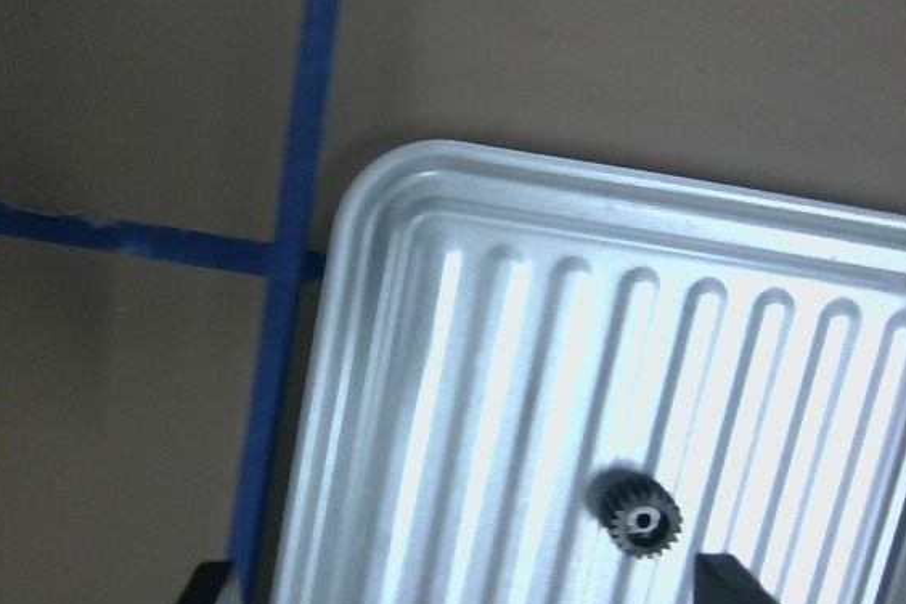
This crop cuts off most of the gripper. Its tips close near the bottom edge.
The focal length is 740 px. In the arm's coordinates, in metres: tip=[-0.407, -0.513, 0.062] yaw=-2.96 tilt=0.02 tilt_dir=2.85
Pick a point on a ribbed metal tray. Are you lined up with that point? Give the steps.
Ribbed metal tray: at (540, 322)
Going straight down, the gripper lands at: (444, 478)
Offset right in the picture ≈ 0.029 m
Offset up in the picture ≈ 0.048 m
Picture right, in the arm's axes = (cos(yaw), sin(yaw)) = (cos(-2.96), sin(-2.96)) = (-0.984, -0.181)
Picture up, in the arm's axes = (-sin(yaw), cos(yaw)) = (0.181, -0.984)
Move = offset right × picture right + offset up × picture up = 0.029 × (-0.984, -0.181) + 0.048 × (0.181, -0.984) = (-0.020, -0.052) m
Target = tip + move = (-0.407, -0.513) + (-0.020, -0.052) = (-0.427, -0.565) m
Length of the move = √((-0.020)² + (-0.052)²) = 0.056 m
Lined up (within 0.02 m)? 0.056 ≥ 0.02, so no
